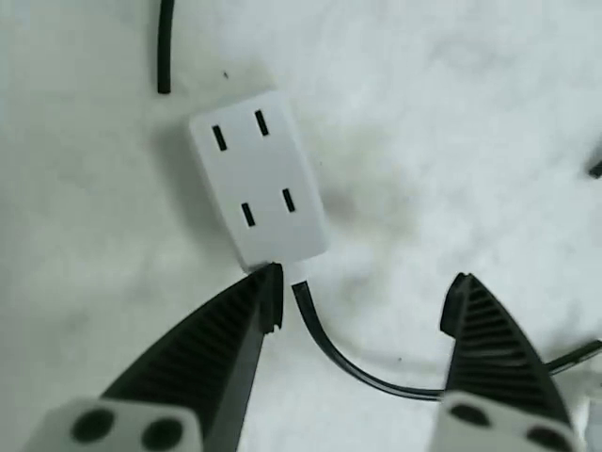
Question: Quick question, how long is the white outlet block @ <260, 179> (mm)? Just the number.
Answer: 45

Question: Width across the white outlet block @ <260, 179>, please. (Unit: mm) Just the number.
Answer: 28

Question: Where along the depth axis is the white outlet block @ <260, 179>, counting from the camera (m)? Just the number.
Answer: 0.116

